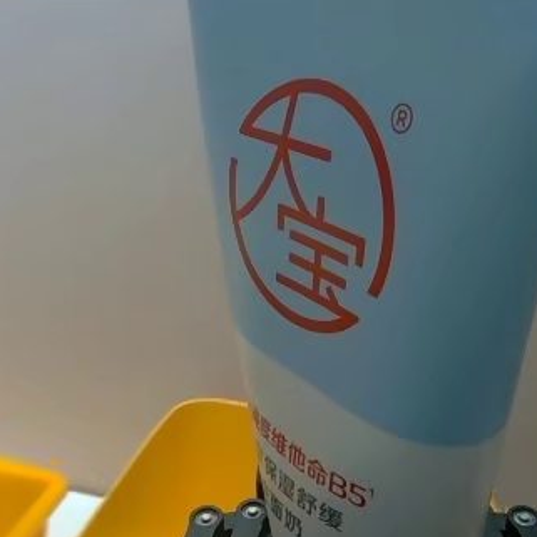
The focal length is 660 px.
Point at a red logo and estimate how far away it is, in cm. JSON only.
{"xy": [305, 290], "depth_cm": 9.1}
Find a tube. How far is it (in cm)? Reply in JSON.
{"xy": [397, 76], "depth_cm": 7.0}
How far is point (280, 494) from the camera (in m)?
0.120
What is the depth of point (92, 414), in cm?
49.6
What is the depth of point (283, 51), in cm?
7.5
